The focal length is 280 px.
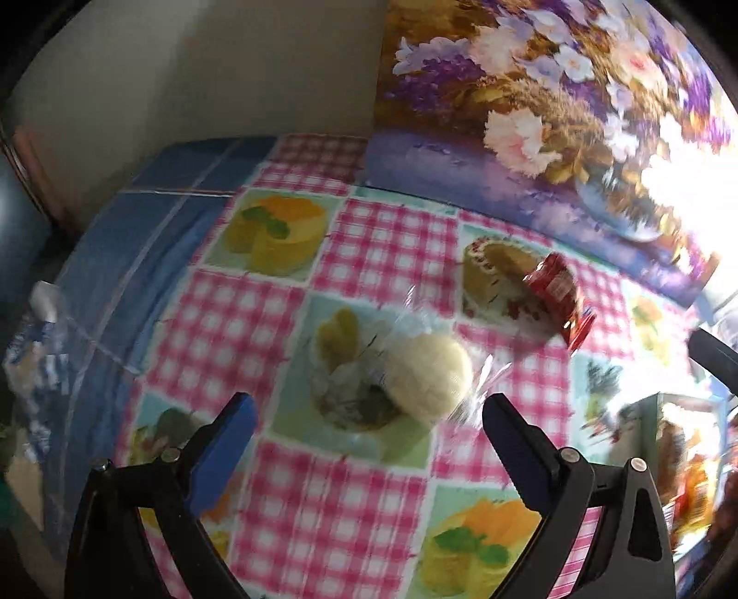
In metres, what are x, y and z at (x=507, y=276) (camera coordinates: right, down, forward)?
(0.137, -0.039, 0.251)

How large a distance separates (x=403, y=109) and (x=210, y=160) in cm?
30.0

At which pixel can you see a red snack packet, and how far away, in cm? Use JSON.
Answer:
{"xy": [561, 295], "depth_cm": 19.8}

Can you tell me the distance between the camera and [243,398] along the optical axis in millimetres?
96

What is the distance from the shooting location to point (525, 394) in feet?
0.658

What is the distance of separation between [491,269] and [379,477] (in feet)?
0.685

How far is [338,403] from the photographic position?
7.67 inches

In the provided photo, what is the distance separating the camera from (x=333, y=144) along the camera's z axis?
0.338 metres

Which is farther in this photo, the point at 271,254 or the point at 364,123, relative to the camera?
the point at 364,123

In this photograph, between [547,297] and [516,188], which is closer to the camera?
[547,297]

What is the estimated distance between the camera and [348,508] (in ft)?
0.528

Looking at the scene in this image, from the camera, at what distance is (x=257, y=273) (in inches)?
9.51

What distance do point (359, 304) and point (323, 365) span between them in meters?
0.058

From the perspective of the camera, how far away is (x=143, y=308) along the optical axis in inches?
8.68

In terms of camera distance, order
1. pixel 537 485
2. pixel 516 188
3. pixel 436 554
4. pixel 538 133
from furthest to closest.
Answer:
pixel 516 188, pixel 538 133, pixel 436 554, pixel 537 485

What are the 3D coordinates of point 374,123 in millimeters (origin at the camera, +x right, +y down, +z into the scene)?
(7, -199, 241)

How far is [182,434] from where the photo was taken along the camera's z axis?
0.174m

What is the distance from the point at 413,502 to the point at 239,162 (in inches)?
17.22
